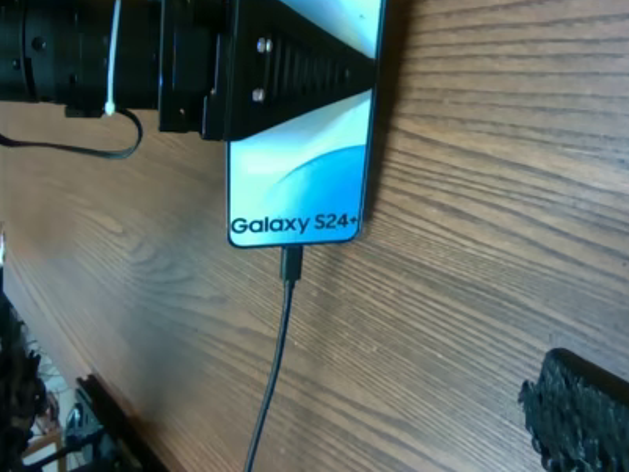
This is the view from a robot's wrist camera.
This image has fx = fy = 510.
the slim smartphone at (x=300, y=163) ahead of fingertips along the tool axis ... 0.177 m
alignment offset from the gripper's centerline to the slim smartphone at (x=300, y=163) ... right: 0.002 m and down: 0.029 m
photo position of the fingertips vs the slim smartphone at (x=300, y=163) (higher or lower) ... lower
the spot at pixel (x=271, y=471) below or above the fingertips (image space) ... below
